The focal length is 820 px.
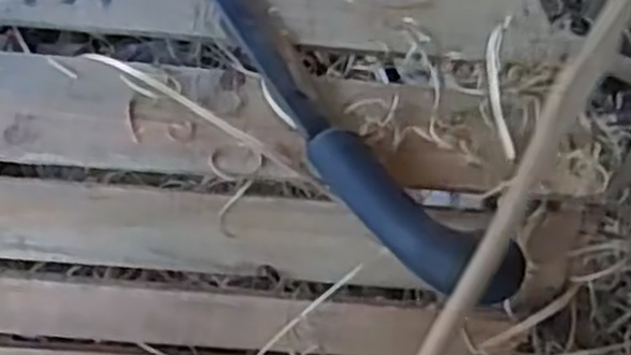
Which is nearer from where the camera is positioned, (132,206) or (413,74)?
(132,206)

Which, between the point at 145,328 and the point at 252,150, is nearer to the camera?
the point at 252,150

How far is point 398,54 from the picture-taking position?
59.7cm

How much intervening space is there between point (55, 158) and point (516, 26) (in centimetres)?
34.9

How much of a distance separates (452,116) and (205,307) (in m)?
0.233

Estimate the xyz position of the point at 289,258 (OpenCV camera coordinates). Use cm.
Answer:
(-1.9, 5.6, 57.0)

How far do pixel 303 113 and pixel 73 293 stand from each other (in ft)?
0.767

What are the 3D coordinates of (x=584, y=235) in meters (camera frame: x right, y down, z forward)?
(0.173, 0.037, 0.565)

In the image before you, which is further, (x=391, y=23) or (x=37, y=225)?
(x=391, y=23)

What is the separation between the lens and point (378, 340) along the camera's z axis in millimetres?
646

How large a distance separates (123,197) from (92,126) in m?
0.051

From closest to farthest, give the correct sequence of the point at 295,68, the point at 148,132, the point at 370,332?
the point at 148,132 → the point at 295,68 → the point at 370,332

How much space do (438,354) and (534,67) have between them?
417 millimetres

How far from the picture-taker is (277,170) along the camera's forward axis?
525mm

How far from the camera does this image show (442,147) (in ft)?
1.791

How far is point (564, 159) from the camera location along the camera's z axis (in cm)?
55.3

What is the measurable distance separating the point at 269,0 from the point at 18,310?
309mm

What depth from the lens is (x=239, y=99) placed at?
0.557 meters

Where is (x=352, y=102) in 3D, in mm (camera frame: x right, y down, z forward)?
(24, -51, 560)

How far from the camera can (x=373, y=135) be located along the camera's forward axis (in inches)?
21.48

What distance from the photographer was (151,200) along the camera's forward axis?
529 mm

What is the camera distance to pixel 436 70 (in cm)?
58.5

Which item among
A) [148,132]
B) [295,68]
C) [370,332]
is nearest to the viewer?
[148,132]
